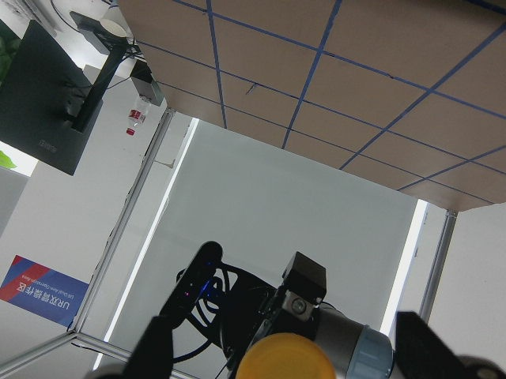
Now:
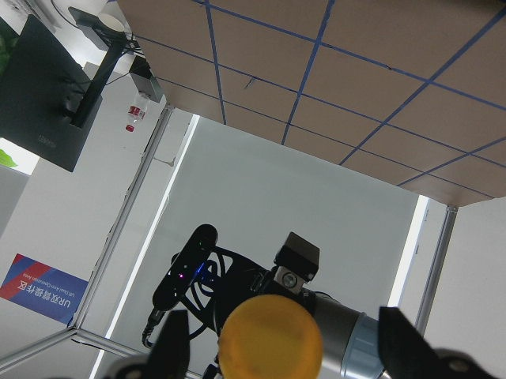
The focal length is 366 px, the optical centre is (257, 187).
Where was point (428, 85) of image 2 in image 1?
[430, 94]
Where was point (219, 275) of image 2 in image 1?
[224, 290]
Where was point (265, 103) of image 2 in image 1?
[266, 109]
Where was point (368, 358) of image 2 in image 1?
[371, 371]
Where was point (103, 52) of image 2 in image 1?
[105, 56]
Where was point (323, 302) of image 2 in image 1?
[327, 316]
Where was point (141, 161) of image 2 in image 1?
[142, 165]
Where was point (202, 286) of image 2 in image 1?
[208, 302]
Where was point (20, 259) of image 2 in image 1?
[19, 260]
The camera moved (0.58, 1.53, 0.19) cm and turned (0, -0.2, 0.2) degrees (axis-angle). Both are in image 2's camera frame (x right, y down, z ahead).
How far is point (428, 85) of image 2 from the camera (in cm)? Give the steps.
In image 1: (430, 94)
Lens distortion: small
With the camera's turn undone = (430, 94) rotated by (0, 0.2, -0.2) degrees = (431, 93)
Shift in y = 93 - 85 = 8 px, too small to triangulate
Depth by eye ~ 75.4 cm
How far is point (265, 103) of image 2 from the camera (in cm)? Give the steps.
In image 1: (266, 109)
Lens distortion: small
With the camera's turn undone = (266, 109) rotated by (0, 0.2, -0.2) degrees = (267, 109)
Shift in y = 109 - 103 = 6 px, too small to triangulate
Depth by eye ~ 113.0 cm
